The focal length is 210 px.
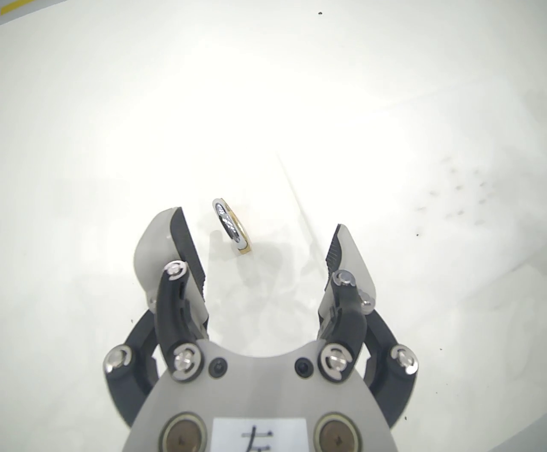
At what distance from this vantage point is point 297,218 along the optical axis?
7.45 inches

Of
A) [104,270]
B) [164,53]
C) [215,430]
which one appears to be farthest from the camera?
[164,53]

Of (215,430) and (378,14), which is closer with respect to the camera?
(215,430)

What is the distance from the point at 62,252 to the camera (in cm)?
18.0

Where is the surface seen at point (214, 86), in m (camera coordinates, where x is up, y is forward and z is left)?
(0.140, 0.199, 0.051)

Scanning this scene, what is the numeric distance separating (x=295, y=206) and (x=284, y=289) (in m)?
0.077

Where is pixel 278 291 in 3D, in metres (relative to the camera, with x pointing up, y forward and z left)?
(-0.058, 0.183, -0.011)

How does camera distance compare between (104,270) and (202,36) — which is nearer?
(104,270)

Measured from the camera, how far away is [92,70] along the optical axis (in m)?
0.197

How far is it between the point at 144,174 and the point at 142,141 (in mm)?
34

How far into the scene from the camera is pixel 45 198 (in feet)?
0.603

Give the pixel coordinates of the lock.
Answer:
[233, 226]

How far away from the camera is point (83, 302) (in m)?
0.177

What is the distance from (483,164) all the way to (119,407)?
335mm

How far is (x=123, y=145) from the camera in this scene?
0.191 meters

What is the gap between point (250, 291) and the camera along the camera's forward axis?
0.599ft

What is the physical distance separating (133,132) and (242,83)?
11.7cm

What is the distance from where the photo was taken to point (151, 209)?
18.6cm
